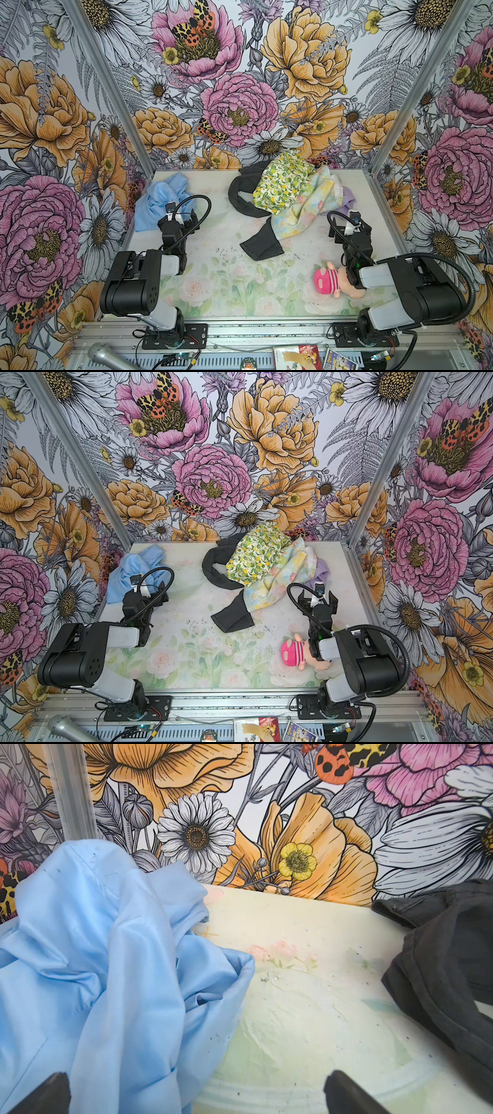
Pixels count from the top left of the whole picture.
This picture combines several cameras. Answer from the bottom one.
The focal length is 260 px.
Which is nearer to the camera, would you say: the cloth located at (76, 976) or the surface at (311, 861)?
cloth located at (76, 976)

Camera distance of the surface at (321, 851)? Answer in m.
0.441

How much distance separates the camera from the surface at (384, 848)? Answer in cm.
43.8

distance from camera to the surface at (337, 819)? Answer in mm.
417

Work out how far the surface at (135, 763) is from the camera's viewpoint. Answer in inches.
14.6

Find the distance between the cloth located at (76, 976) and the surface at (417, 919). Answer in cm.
40.7

